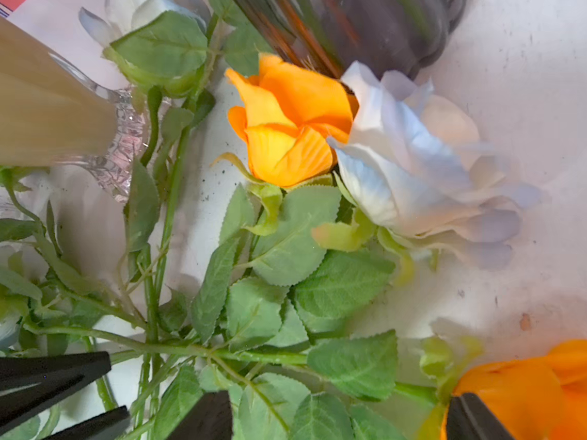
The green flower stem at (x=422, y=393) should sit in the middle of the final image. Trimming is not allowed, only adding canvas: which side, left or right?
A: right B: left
A
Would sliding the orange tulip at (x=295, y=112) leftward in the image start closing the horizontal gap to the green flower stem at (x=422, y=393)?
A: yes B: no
B
